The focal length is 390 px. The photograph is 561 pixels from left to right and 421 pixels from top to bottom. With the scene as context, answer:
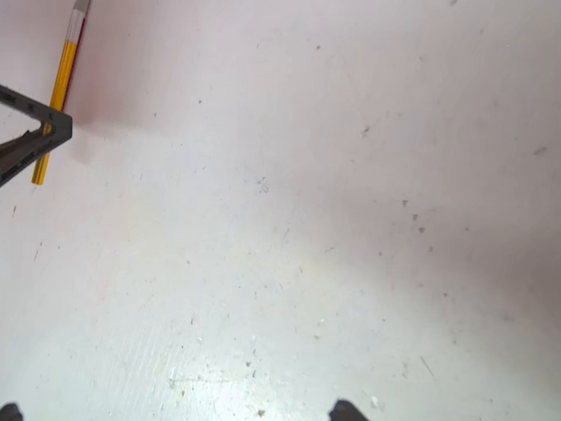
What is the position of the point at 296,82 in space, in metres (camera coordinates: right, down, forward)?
(0.006, -0.060, 0.206)

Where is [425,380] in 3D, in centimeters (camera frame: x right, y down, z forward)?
(5.1, 6.0, 17.0)

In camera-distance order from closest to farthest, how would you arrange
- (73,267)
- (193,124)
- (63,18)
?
1. (193,124)
2. (73,267)
3. (63,18)

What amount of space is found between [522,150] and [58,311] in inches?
11.19

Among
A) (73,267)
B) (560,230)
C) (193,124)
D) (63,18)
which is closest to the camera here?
(560,230)

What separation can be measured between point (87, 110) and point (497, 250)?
0.869 ft

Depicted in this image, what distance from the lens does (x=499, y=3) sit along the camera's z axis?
0.570ft

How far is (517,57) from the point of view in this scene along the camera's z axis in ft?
0.56

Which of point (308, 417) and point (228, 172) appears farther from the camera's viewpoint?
point (228, 172)

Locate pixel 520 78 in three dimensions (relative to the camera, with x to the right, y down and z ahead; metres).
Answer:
(0.083, -0.045, 0.169)

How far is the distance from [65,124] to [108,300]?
4.63 inches

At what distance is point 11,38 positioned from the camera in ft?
1.14

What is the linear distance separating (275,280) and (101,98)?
0.18 metres

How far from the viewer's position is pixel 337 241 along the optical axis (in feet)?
0.62

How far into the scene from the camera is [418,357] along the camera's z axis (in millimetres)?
172

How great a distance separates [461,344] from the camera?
0.17m

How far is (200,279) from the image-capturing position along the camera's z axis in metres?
0.22

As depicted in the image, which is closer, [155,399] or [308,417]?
[308,417]

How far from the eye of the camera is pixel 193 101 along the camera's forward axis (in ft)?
0.77

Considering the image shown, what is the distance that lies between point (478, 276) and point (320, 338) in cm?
6.5

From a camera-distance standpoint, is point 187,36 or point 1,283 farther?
point 1,283

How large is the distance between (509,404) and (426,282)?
0.04 meters

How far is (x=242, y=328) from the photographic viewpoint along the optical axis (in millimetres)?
204
